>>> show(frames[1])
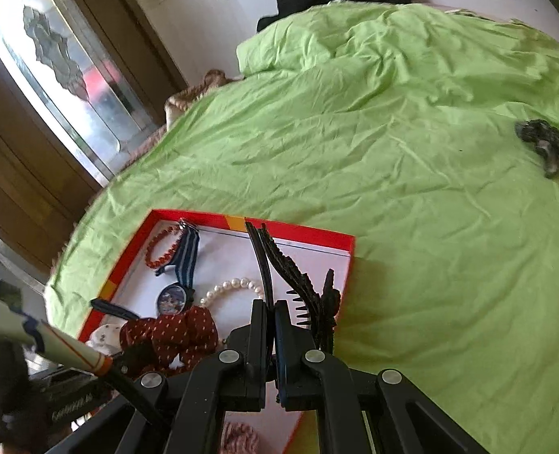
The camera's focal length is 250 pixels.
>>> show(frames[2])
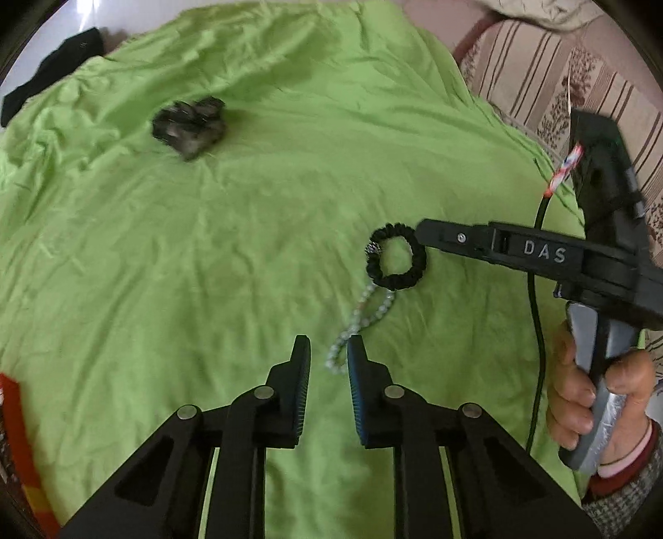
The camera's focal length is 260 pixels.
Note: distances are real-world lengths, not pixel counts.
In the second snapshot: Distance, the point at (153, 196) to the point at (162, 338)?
6.0 in
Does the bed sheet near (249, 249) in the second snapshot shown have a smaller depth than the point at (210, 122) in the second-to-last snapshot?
yes
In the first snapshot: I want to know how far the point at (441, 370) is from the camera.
5.4 in
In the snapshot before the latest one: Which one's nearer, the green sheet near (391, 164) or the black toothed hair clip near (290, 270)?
the black toothed hair clip
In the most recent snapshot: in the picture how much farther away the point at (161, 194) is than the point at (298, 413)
5.3 in
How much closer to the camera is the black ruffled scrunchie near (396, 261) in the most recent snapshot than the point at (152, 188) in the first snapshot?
7.7 in
